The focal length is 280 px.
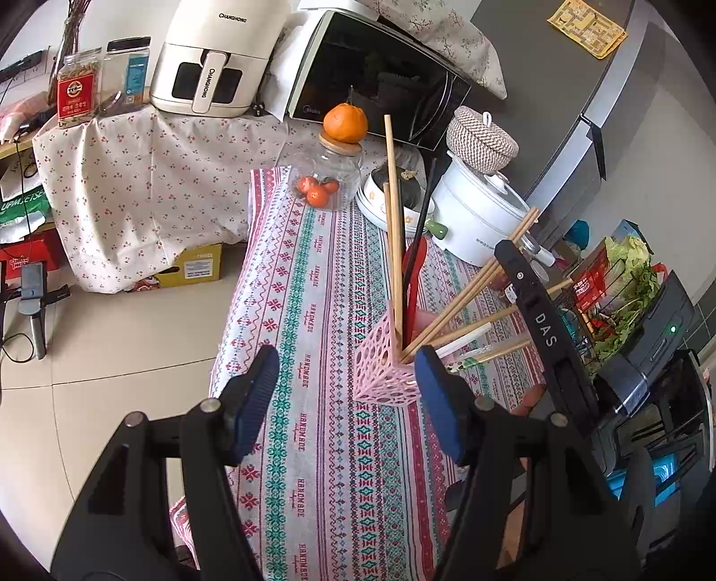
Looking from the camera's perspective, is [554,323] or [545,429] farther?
[554,323]

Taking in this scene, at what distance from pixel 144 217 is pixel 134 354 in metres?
0.30

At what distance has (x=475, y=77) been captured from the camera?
1.607ft

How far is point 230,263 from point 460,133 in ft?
2.15

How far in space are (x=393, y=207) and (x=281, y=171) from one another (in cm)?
43.2

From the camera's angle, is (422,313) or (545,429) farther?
(422,313)

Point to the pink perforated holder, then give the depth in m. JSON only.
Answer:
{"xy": [388, 357], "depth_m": 0.234}

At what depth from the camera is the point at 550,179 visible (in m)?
0.57

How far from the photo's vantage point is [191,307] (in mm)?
591

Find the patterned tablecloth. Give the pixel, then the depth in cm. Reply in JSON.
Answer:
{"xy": [313, 313], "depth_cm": 34.0}

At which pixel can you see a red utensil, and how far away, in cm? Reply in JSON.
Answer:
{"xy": [414, 277], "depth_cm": 25.0}

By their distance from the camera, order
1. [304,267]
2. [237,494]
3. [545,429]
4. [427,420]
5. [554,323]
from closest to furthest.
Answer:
[545,429], [554,323], [237,494], [427,420], [304,267]

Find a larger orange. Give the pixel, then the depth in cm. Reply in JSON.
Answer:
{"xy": [346, 123], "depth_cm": 40.0}

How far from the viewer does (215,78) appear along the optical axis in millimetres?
319

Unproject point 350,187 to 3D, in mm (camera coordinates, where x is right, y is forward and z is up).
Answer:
(9, 519, 184)

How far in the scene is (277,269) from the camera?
1.186 feet

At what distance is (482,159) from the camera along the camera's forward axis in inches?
19.17

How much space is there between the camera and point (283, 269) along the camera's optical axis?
1.202 feet

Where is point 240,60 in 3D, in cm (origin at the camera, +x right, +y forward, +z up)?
(-19.1, 35.2, 40.4)

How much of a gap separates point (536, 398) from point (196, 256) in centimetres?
64.8

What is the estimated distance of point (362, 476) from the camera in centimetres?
22.6
